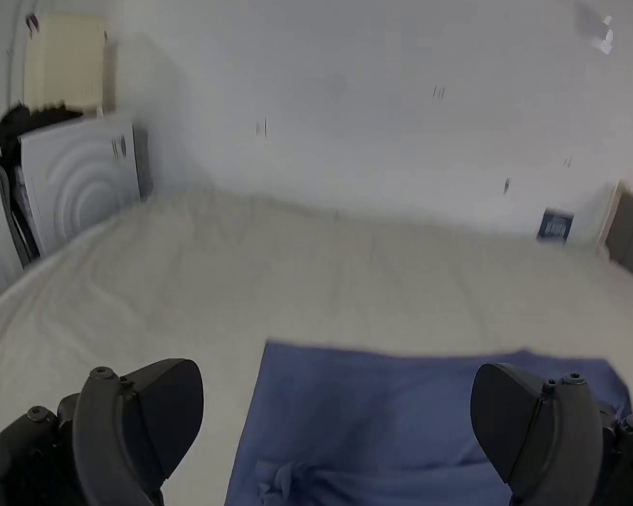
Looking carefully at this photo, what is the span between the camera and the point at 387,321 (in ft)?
1.594

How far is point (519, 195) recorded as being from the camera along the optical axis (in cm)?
87.4

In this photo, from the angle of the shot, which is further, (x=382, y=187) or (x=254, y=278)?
(x=382, y=187)

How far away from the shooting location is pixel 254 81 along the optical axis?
0.900m

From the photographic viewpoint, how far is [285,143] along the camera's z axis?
0.994 m

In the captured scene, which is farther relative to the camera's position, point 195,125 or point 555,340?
point 195,125

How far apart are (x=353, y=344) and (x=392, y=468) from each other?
0.211 metres

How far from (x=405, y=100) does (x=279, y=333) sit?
0.850m

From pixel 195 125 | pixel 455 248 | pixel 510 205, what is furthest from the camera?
pixel 195 125

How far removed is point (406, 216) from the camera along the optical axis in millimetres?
1024

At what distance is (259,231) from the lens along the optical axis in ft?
2.559

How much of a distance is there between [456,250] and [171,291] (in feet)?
2.534

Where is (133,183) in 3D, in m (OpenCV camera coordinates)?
(-0.845, -0.298, 1.058)

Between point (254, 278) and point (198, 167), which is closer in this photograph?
point (254, 278)

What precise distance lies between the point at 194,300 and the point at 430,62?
1.006m

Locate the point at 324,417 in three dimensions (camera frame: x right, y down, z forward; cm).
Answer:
(0.6, 21.7, 32.1)

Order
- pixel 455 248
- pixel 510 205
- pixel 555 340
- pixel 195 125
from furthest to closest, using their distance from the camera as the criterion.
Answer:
pixel 195 125 > pixel 510 205 > pixel 455 248 > pixel 555 340

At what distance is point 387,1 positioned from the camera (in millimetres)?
655

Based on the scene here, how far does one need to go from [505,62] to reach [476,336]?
94.4cm

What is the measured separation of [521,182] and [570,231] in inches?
15.17

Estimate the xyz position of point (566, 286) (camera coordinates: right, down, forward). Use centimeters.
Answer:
(73.0, 11.5, 57.8)

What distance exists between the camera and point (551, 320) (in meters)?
0.462

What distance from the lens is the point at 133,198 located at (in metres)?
1.077
